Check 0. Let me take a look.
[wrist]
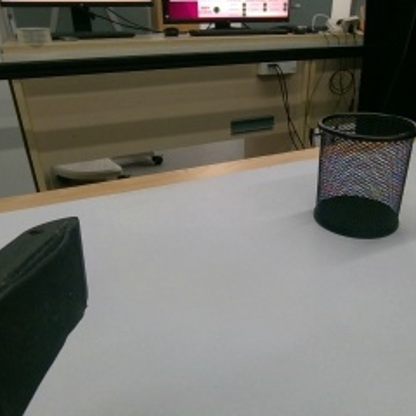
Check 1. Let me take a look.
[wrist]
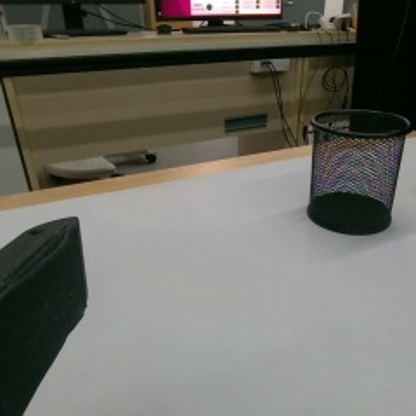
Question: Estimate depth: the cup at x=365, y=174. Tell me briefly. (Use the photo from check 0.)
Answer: 326 mm.

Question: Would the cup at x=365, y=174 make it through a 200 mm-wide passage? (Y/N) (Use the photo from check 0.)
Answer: Y

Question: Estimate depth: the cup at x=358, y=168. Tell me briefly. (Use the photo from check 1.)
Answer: It's roughly 327 mm from the lens.

